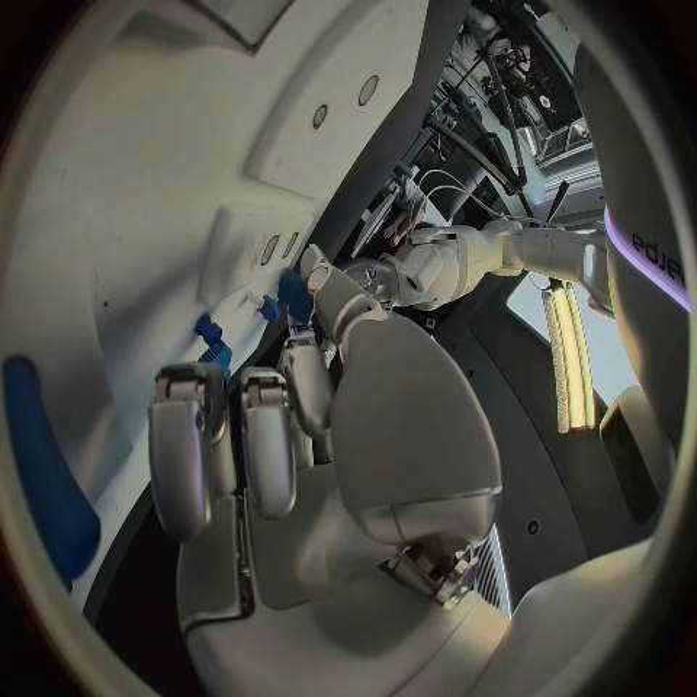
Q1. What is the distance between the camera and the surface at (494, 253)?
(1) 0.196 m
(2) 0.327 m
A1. (2) 0.327 m

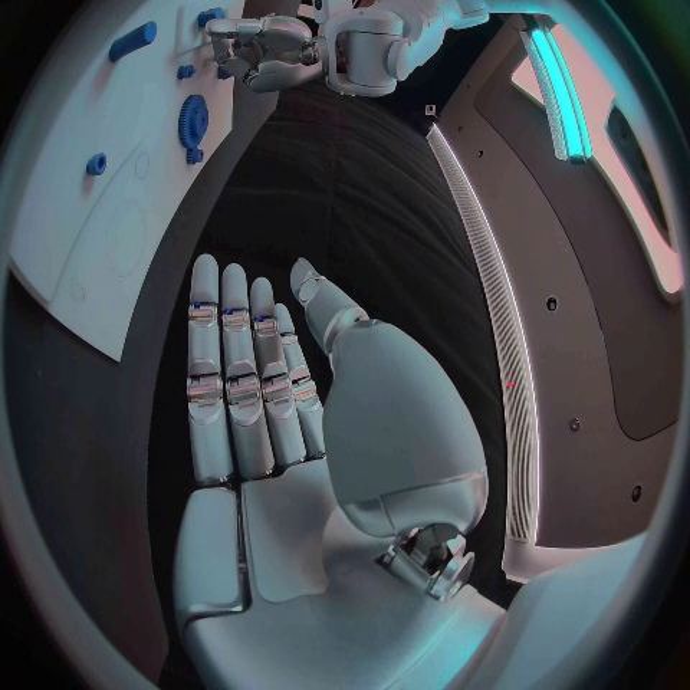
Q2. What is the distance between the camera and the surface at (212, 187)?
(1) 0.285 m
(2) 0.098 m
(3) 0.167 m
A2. (1) 0.285 m

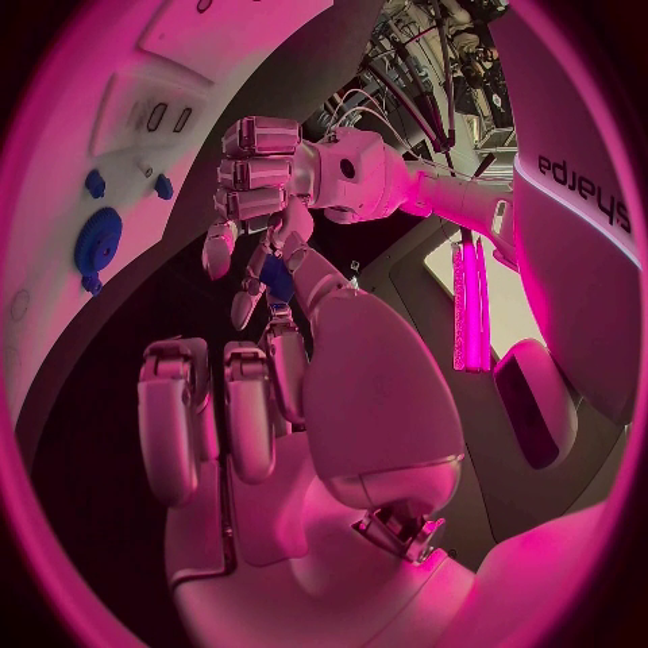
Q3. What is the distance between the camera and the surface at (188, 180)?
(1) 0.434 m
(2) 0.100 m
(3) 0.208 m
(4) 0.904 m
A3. (3) 0.208 m

